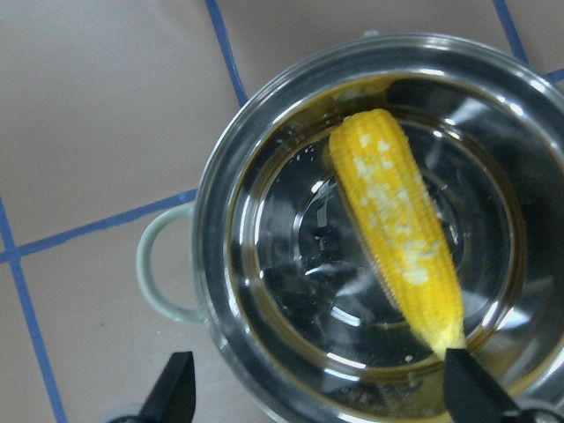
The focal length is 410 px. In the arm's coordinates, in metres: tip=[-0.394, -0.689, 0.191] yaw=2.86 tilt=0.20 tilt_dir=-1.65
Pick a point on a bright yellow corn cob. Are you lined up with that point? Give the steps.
Bright yellow corn cob: pixel (381, 181)
Where the gripper would land: (311, 307)
Gap right in the image ≈ 0.045 m
Gap up in the image ≈ 0.085 m
Image right, in the arm's axes = (cos(yaw), sin(yaw)) = (cos(2.86), sin(2.86)) = (-0.961, 0.278)
Image up, in the arm's axes = (-sin(yaw), cos(yaw)) = (-0.278, -0.961)
Move = gap right × image right + gap up × image up = 0.045 × (-0.961, 0.278) + 0.085 × (-0.278, -0.961) = (-0.067, -0.069) m
New position = tip + move = (-0.394, -0.689) + (-0.067, -0.069) = (-0.461, -0.758) m
Distance to move = √((-0.067)² + (-0.069)²) = 0.096 m
Lined up (within 0.02 m)? 0.096 ≥ 0.02, so no
